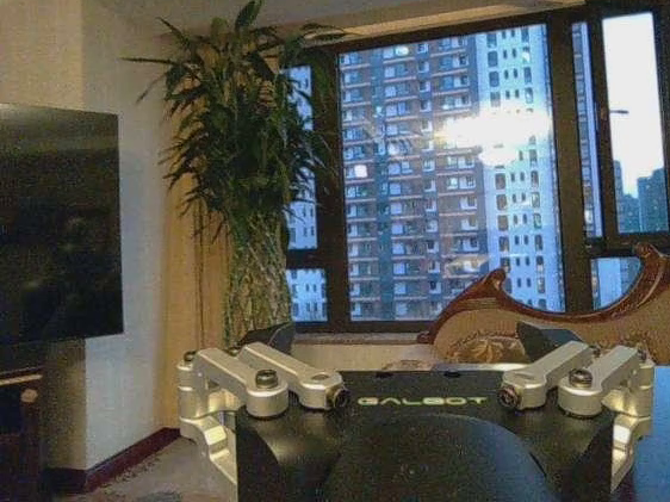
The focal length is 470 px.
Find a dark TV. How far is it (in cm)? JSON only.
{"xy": [60, 229], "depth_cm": 157.2}
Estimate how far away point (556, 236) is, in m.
2.288
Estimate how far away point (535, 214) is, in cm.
230.8
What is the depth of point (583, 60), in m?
2.242
